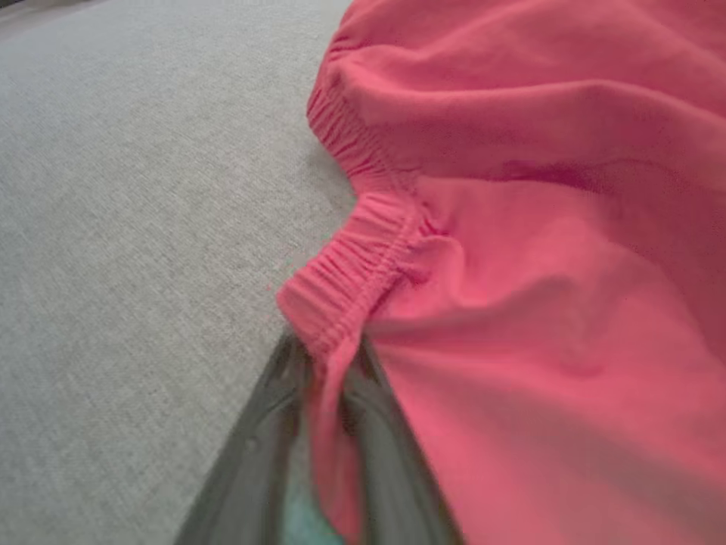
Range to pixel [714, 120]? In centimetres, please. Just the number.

8.8

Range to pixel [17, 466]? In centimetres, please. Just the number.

8.2

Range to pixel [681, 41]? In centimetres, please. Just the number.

9.5

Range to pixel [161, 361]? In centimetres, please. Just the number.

9.8

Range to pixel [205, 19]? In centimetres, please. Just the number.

26.9

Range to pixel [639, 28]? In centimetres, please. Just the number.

9.7

